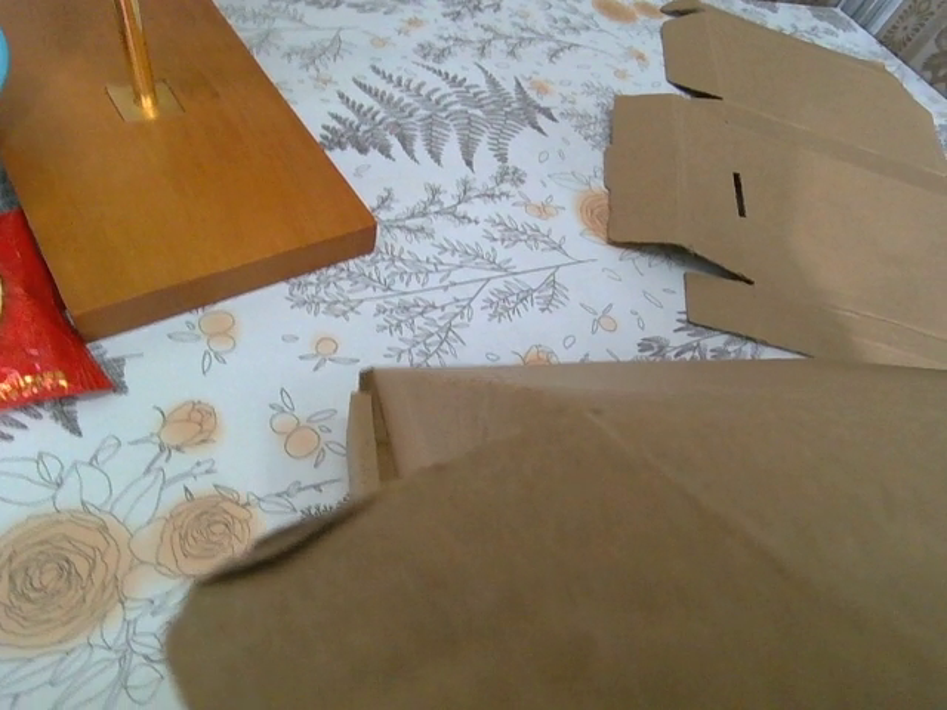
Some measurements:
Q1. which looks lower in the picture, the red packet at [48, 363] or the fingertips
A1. The fingertips.

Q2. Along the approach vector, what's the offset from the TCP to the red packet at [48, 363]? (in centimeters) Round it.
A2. 10 cm.

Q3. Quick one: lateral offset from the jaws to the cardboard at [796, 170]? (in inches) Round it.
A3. Right 8 in.

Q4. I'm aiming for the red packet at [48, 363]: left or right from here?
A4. Left.

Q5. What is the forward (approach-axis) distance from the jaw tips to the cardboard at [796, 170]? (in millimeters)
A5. 330 mm.

